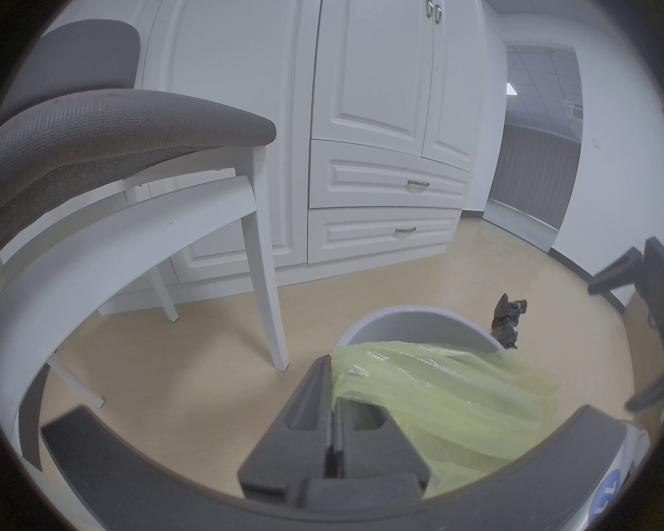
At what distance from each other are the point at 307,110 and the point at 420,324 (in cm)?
50.2

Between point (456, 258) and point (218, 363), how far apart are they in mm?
1124

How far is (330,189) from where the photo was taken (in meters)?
0.489

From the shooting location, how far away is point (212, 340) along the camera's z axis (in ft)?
1.320

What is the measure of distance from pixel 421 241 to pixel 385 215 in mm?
277

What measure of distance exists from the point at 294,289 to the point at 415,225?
1.770ft

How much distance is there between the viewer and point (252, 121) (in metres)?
0.113

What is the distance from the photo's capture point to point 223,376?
1.082 ft

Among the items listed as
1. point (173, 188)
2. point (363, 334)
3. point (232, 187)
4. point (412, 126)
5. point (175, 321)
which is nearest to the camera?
point (232, 187)

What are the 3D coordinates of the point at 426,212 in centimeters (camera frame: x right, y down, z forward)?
(39.0, -21.8, 69.0)

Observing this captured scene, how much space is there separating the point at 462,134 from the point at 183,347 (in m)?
1.206

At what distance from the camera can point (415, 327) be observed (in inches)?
9.16

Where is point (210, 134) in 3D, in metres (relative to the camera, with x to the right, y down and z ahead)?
(-0.073, -0.078, 0.083)

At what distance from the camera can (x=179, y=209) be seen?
3.78 inches

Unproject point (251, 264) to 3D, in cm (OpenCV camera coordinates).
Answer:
(-10.2, -0.1, 22.4)

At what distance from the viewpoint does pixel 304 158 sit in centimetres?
41.9

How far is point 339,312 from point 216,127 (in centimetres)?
51.3

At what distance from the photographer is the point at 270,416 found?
27.8 centimetres

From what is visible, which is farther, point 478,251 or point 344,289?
point 478,251

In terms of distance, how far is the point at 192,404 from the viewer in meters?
0.260

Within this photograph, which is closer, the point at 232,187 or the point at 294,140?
the point at 232,187

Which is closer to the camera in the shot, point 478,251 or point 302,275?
point 302,275

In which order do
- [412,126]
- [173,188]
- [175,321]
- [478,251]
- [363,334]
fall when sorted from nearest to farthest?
[363,334] < [173,188] < [175,321] < [412,126] < [478,251]
